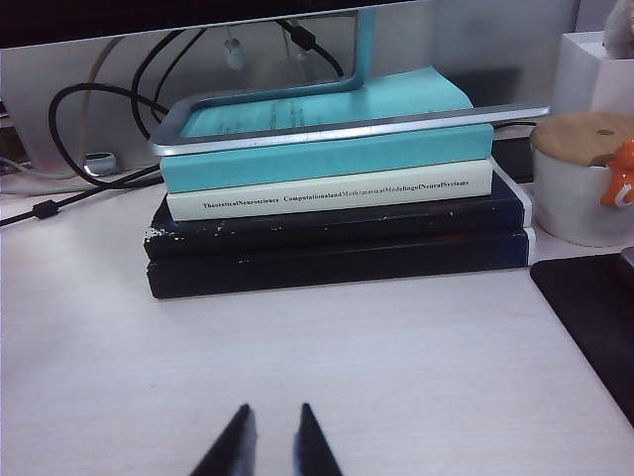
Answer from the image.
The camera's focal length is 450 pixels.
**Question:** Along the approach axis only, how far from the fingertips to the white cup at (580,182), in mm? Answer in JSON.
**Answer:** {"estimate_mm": 252}

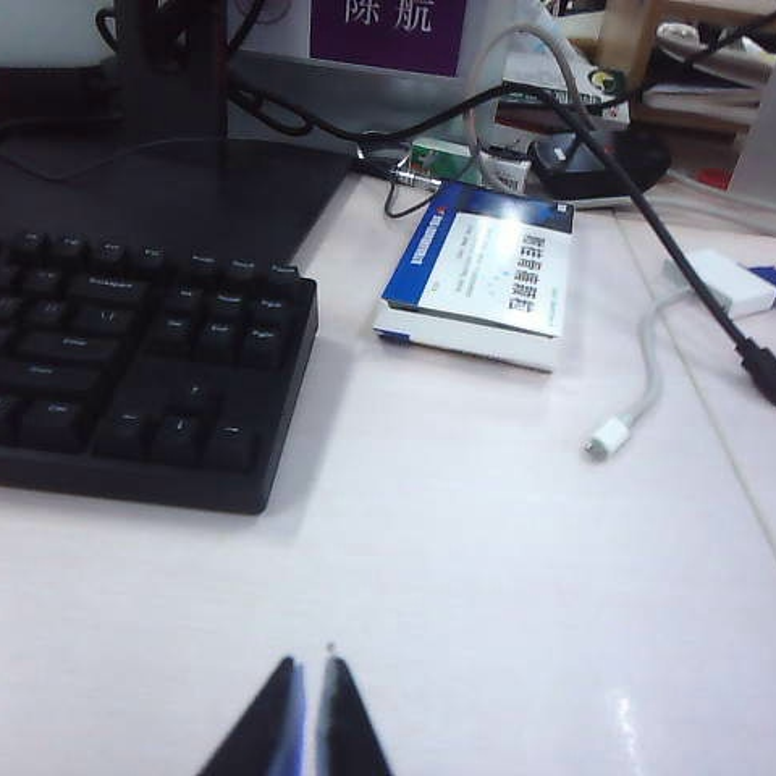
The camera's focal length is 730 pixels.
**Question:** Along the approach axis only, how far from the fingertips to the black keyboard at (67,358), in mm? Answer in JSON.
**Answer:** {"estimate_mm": 198}

